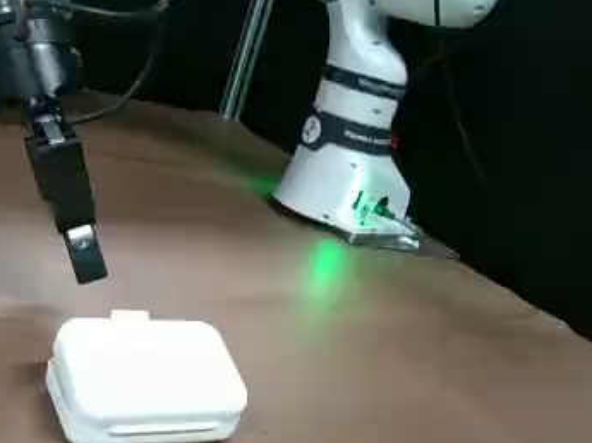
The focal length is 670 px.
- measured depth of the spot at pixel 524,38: 89.8 cm
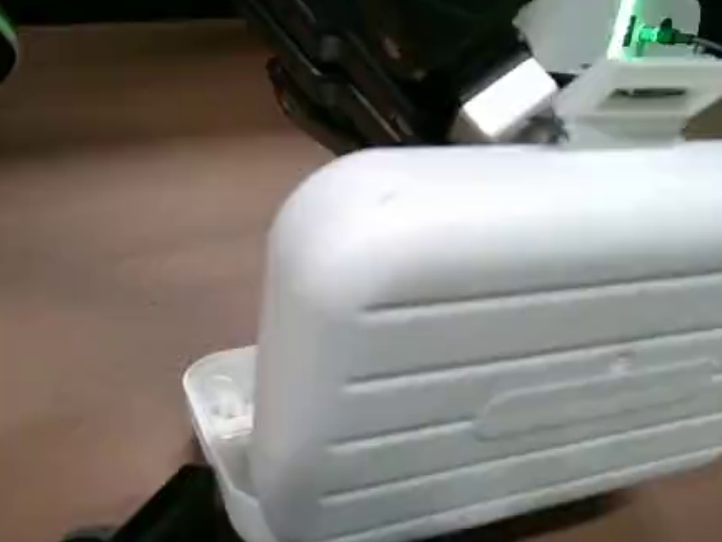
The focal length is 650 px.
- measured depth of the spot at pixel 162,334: 23.0 cm
